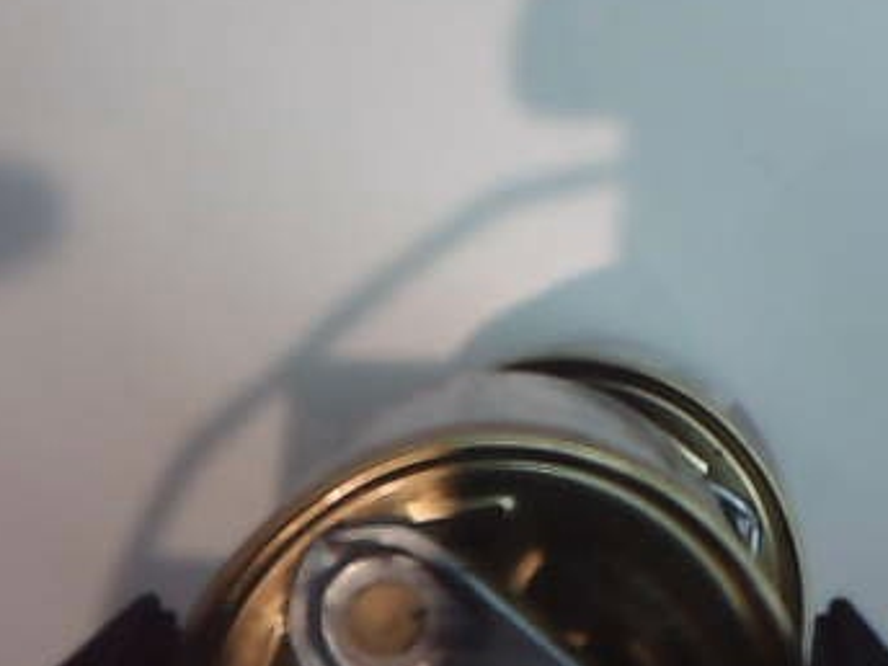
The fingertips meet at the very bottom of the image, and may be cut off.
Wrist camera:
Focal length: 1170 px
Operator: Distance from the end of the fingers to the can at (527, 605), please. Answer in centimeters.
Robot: That's about 0.4 centimeters.
